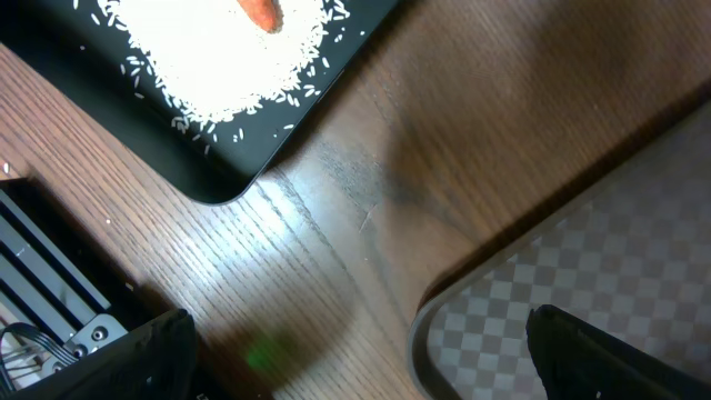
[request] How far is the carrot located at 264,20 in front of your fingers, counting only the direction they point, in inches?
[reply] 5.9 inches
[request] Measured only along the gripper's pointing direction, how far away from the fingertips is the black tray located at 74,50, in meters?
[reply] 0.166 meters
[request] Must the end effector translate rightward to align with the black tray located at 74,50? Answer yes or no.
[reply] no
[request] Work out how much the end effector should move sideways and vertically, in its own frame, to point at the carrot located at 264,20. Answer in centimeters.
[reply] left: 5.1 centimeters; up: 7.4 centimeters
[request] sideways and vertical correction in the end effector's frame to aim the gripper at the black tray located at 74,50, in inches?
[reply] left: 6.8 inches; up: 2.3 inches
